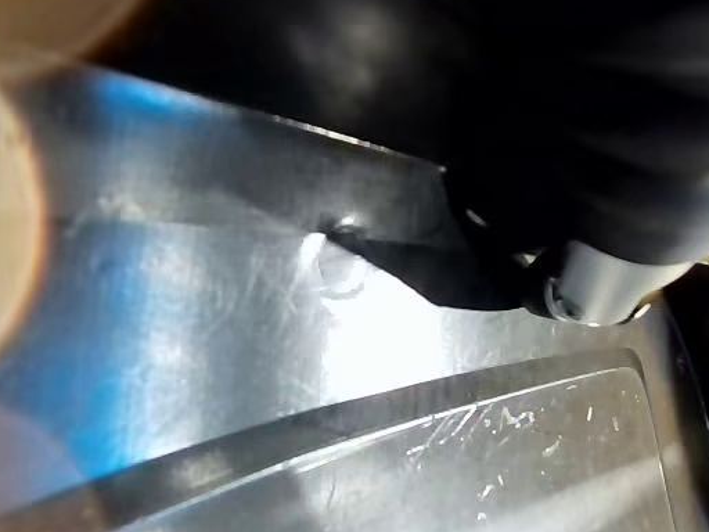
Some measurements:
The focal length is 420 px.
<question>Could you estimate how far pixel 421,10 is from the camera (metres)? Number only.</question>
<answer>0.083</answer>
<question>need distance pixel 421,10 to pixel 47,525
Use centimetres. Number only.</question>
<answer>11.5</answer>
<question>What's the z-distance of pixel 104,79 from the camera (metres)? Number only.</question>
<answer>0.085</answer>
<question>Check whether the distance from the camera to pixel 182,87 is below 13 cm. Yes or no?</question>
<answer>yes</answer>
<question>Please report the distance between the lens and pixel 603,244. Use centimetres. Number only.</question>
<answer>10.1</answer>
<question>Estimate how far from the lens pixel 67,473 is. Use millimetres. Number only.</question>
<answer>77</answer>
